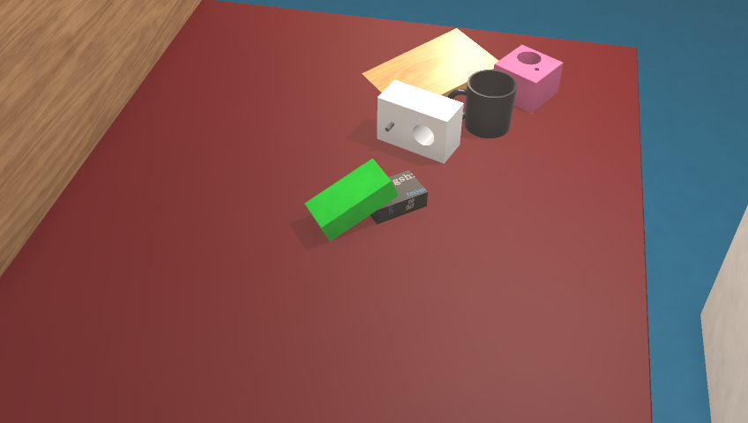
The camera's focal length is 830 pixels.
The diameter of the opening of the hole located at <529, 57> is 4.2 cm.
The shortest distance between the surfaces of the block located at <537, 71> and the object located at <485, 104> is 3.6 cm.
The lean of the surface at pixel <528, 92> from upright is 0°.
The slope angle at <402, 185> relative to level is 0°.
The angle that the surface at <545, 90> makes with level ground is 90°.
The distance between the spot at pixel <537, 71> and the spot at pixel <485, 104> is 14.3 cm.
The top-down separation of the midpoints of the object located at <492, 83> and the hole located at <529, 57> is 13.2 cm.
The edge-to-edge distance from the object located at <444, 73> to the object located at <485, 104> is 5.9 cm.
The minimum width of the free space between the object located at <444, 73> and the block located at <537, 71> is 1.5 cm.
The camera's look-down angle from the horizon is 43°.
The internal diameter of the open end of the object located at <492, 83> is 7.4 cm.
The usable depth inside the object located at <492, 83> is 7.9 cm.
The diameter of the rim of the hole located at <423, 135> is 3.9 cm.
